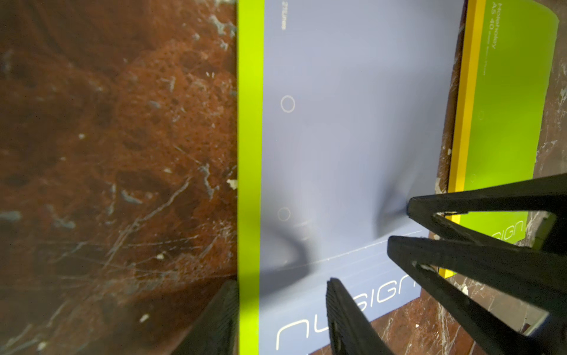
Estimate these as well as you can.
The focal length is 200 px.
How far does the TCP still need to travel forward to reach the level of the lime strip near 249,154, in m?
0.020
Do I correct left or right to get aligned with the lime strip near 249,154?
left
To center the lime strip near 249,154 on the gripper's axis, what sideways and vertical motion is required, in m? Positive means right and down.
[-0.014, -0.057]
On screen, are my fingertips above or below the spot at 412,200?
below
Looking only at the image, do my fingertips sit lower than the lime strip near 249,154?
yes
